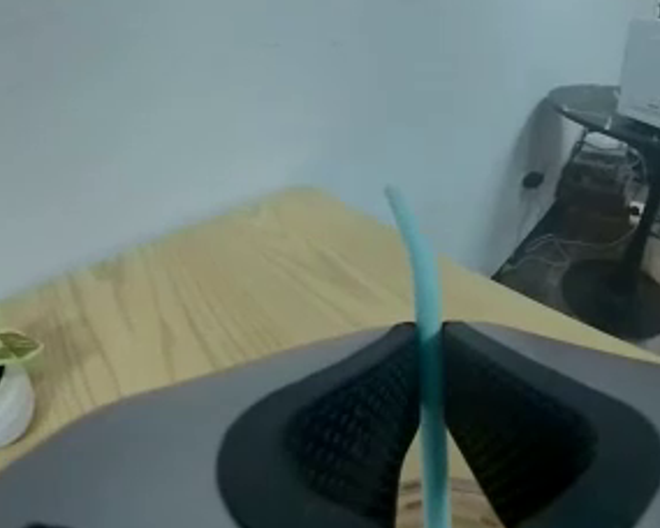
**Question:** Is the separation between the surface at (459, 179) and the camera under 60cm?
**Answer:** no

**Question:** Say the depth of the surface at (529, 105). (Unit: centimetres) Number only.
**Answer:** 81.8

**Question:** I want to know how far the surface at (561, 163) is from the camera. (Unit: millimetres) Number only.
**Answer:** 1297

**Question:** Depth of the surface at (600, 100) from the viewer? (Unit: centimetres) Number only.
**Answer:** 71.4

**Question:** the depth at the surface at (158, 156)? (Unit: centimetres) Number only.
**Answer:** 32.7

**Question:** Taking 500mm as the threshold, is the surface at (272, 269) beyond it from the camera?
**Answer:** no

